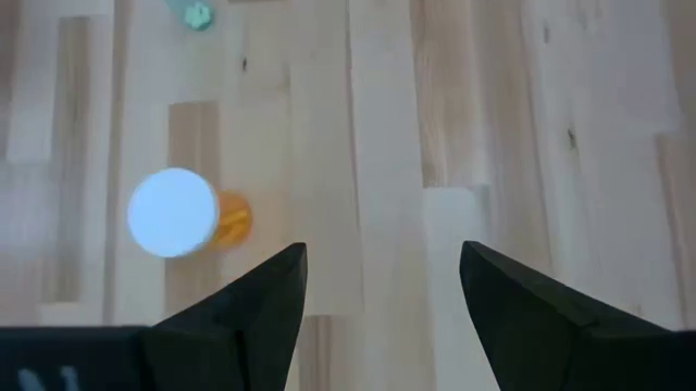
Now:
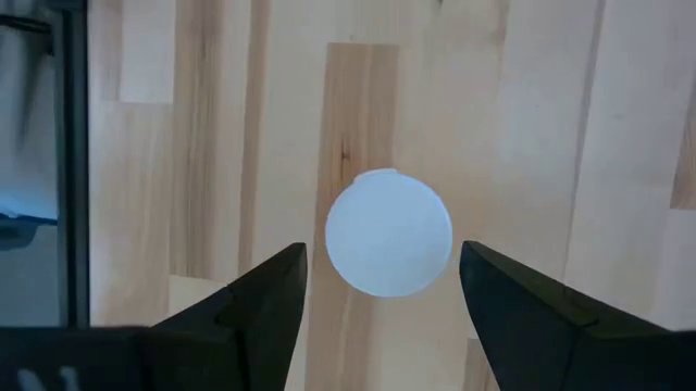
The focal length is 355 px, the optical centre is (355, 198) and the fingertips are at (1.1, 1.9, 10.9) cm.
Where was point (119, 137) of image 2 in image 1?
[2, 191]
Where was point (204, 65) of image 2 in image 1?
[76, 127]
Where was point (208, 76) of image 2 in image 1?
[79, 136]
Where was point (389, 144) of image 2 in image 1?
[218, 176]
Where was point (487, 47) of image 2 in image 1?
[278, 95]
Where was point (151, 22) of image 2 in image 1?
[36, 98]
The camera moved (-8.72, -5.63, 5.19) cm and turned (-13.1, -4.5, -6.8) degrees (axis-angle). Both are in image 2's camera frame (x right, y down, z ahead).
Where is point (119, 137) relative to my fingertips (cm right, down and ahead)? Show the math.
In image 1: (2, 191)
Lens distortion: small
With the camera's turn undone = (2, 191) rotated by (13.1, 4.5, 6.8) degrees = (48, 72)
Disparity in x = 48 − 119 = -71 px
Pixels from centre = 48 − 355 = -307 px
Depth = (focal length × move right − pixels from centre × move ahead) / disparity = (355 × (-8.72) − (-307) × 5.19) / (-71) = (-3095.6 − (-1593.33)) / (-71) = -1502.27 / (-71) = 21.2 cm
Right of the camera ≈ -14.3 cm
Down from the camera ≈ -3.7 cm
From the fingertips = (right, down, depth) − fingertips = (-14.3, -3.7, 21.2) − (1.1, 1.9, 10.9) = (-15.4, -5.6, 10.3) cm
Between the fingers? no
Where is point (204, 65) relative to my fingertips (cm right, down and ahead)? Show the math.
In image 1: (76, 127)
Lens distortion: small
With the camera's turn undone = (76, 127) rotated by (13.1, 4.5, 6.8) degrees = (113, 11)
Disparity in x = 113 − 204 = -91 px
Pixels from centre = 113 − 355 = -242 px
Depth = (focal length × move right − pixels from centre × move ahead) / disparity = (355 × (-8.72) − (-242) × 5.19) / (-91) = (-3095.6 − (-1255.98)) / (-91) = -1839.62 / (-91) = 20.2 cm
Right of the camera = (x − centre x) × depth / focal length = (204 − 355) × 20.2 / 355 = -8.6 cm
Down from the camera = (y − centre y) × depth / focal length = (65 − 198) × 20.2 / 355 = -7.6 cm
From the fingertips = (right, down, depth) − fingertips = (-8.6, -7.6, 20.2) − (1.1, 1.9, 10.9) = (-9.7, -9.5, 9.3) cm
Between the fingers? no
